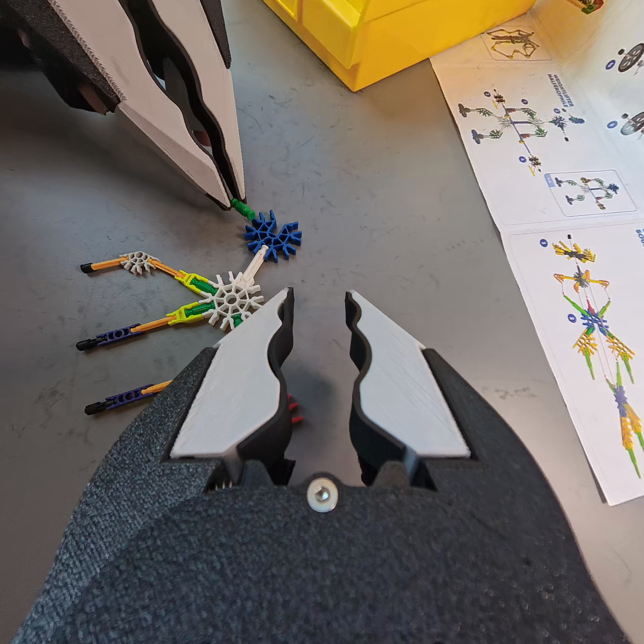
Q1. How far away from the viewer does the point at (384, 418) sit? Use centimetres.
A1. 7.1 centimetres from the camera.

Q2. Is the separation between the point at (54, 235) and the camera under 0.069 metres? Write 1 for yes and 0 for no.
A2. 0

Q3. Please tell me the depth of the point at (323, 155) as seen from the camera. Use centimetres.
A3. It's roughly 21.3 centimetres from the lens.

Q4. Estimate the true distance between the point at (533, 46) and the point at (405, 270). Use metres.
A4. Close to 0.316 metres.

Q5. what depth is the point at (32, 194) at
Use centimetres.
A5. Roughly 17.6 centimetres.

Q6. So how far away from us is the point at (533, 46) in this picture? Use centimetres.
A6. Roughly 28.5 centimetres from the viewpoint.

